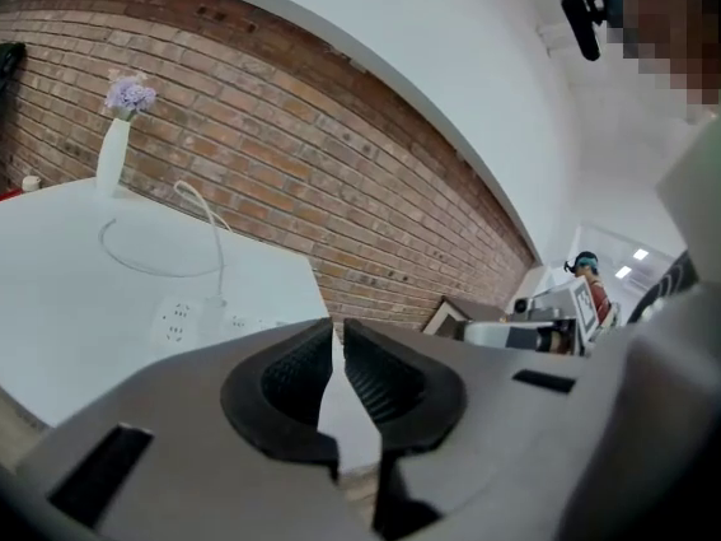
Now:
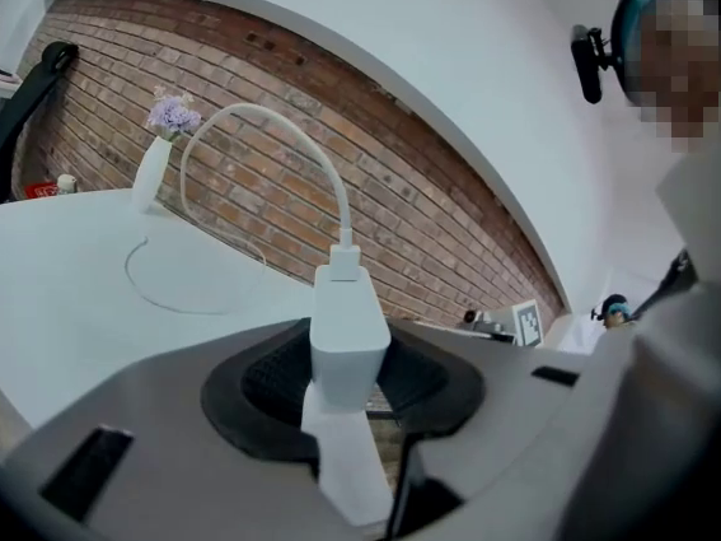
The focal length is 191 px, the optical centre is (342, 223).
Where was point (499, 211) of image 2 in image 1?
[461, 166]
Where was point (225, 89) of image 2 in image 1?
[178, 64]
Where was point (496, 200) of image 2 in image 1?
[457, 155]
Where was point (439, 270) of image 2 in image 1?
[406, 224]
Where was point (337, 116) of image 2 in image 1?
[291, 79]
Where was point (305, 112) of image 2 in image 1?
[260, 77]
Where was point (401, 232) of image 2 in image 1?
[365, 188]
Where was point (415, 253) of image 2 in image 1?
[381, 209]
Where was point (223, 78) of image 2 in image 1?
[175, 53]
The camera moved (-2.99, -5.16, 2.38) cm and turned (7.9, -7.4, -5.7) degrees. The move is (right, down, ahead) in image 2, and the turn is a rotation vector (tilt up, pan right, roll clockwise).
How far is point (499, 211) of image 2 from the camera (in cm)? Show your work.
In image 1: (461, 166)
Lens distortion: too large to triangulate
Estimated depth ≈ 77.5 cm
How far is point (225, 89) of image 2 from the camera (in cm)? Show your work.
In image 1: (178, 64)
Lens distortion: too large to triangulate
Estimated depth ≈ 48.0 cm
